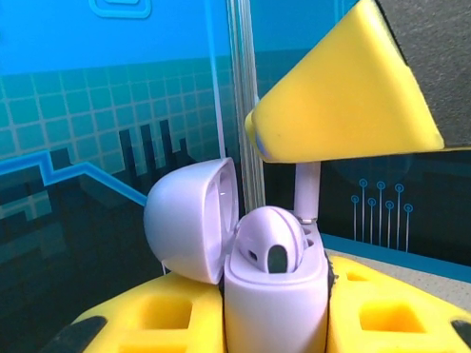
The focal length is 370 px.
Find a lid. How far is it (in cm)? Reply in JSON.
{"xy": [190, 217], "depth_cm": 6.6}
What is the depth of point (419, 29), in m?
0.073
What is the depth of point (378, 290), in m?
0.072
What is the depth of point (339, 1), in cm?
70.2
